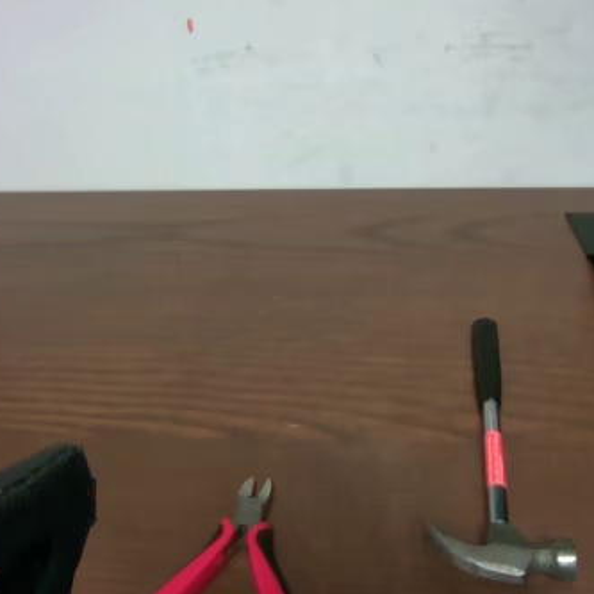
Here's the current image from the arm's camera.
Which way, up or down in the wrist camera picture, should the jaws move so they point straight at the pliers?
The gripper, to aim squarely at the pliers, must move in the image down.

Which way is the pliers, left or right of the gripper jaws?
The pliers lies to the gripper's left.

Would a 20 centimetres advance of the TCP along its approach vector fall short of the pliers?
no

